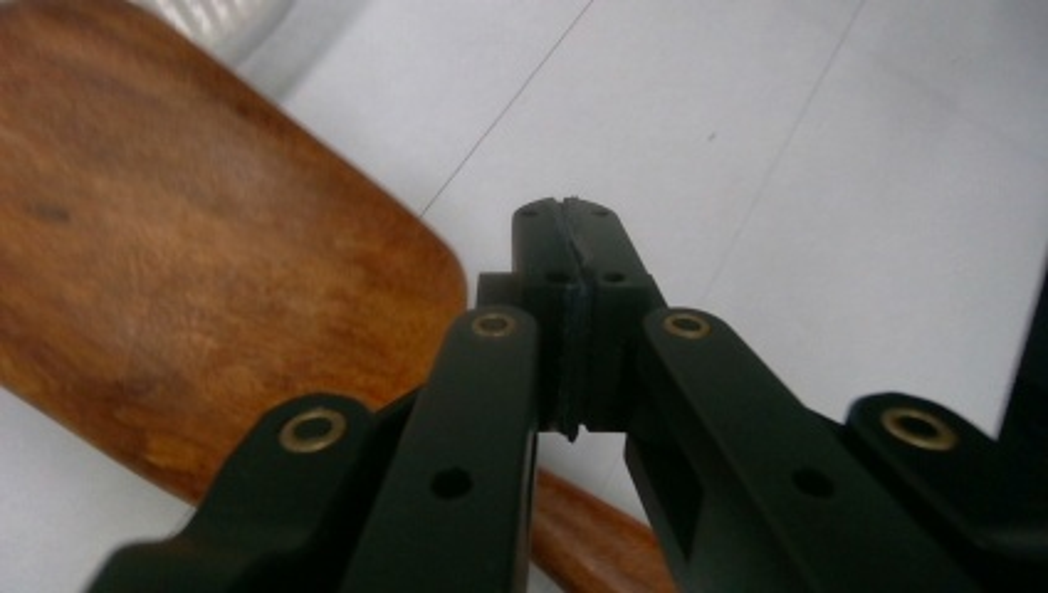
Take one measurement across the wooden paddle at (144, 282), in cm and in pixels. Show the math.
True span ≈ 8.0 cm
Endpoints: (48, 411), (275, 109)
Span in the image = √((275 − 48)² + (411 − 109)²) = 378 px
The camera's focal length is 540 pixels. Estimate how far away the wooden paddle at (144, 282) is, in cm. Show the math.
Depth = focal length × true span / span in the image = 540 × 8.0 / 378 = 11.4 cm
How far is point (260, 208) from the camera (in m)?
0.12
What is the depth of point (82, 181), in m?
0.11
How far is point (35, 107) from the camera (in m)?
0.11
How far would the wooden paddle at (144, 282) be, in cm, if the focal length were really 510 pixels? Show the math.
Depth = focal length × true span / span in the image = 510 × 8.0 / 378 = 10.8 cm
